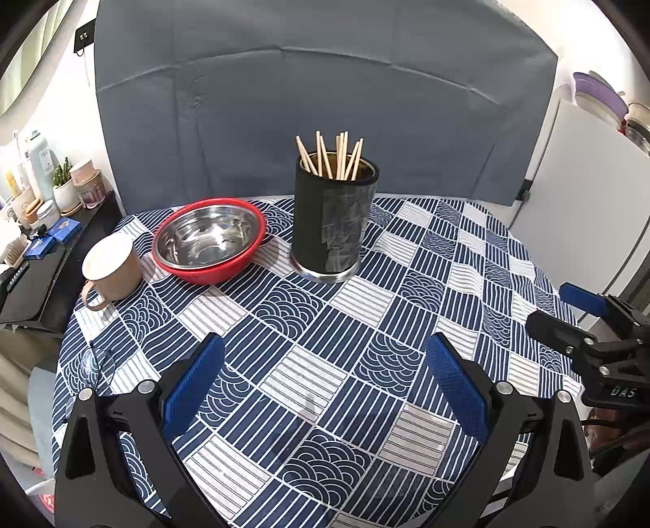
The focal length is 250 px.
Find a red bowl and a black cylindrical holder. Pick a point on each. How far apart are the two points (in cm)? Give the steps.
Red bowl: pixel (219, 272), depth ≈ 30.6 cm
Black cylindrical holder: pixel (330, 209), depth ≈ 28.8 cm
Gap in the image plane ≈ 16.1 cm
Depth gap = 30.6 - 28.8 = 1.8 cm
Total distance = √(gap in the image plane² + depth gap²) = √(16.1² + 1.8²) = 16.2 cm
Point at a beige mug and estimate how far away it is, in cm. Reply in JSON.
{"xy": [111, 268], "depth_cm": 25.4}
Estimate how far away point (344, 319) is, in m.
0.325
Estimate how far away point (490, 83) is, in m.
0.380
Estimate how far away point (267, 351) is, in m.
0.282
